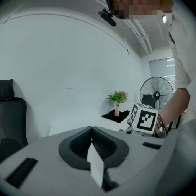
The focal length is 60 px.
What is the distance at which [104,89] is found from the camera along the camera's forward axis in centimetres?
69.9

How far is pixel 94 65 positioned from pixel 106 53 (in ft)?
1.150

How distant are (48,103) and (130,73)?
154.7 cm

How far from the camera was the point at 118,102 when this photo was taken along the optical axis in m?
0.701

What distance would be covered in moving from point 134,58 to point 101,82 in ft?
5.915

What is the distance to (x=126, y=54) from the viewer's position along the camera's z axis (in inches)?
43.67

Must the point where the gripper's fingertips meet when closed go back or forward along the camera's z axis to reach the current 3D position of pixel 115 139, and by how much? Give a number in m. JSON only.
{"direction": "back", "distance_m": 0.046}

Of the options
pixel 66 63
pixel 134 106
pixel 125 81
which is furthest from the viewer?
pixel 125 81

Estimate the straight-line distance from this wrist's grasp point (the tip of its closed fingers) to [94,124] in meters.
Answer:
0.396

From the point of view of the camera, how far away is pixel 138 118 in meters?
0.135

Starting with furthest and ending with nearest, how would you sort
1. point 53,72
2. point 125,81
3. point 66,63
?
point 125,81 > point 66,63 > point 53,72

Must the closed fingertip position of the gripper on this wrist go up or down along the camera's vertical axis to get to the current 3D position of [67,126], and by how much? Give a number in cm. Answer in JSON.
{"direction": "down", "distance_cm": 17.7}

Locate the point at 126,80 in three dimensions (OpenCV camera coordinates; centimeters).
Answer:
(55.7, -32.9, 105.1)

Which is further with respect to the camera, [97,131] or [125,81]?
[125,81]

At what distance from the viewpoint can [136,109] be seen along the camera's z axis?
0.519ft

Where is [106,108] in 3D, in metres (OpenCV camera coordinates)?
(0.111, 0.135, 0.735)

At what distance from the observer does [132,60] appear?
132.2cm

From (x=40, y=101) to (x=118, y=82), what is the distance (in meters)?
0.975

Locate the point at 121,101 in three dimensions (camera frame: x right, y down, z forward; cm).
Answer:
(29.0, 3.5, 68.9)

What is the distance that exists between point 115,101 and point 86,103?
1.046 feet

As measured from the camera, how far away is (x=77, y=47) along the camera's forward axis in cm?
46.8

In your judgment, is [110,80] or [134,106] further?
[110,80]

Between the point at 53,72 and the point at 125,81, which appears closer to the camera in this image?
the point at 53,72

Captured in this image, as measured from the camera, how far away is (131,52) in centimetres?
136.3

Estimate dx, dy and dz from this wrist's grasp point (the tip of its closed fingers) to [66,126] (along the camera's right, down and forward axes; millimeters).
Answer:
(-245, 177, 285)

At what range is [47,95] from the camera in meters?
0.355

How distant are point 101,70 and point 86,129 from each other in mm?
689
